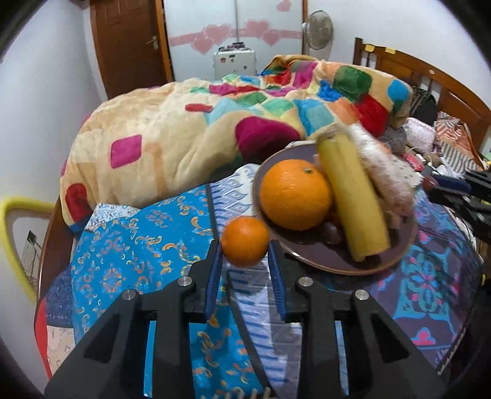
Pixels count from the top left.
Query: In a horizontally flipped copy of this photo, which side of the small tangerine at pixel (245, 240) would the peeled pomelo wedge be on: left or right? Answer in JSON.
Result: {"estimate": "left"}
Query: Sliding the peeled pomelo wedge straight sideways out of the frame, which way is the shorter trip, right or left? Answer in JSON.
Result: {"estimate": "right"}
Query: Sweeping sideways from the photo's centre, which direction gets you to the yellow-green banana before you hit the edge, left or right? Answer in JSON.
Result: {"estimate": "right"}
Query: To move the brown plate at pixel (331, 260) toward the frame edge it is already nearest, should the wrist yaw left or right? Answer in JSON.
Result: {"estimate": "left"}
